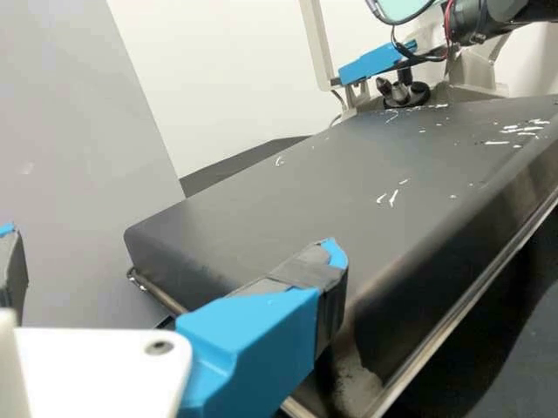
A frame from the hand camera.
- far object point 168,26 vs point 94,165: point 168,26
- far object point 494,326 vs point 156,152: point 156,152
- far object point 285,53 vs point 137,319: point 285,53
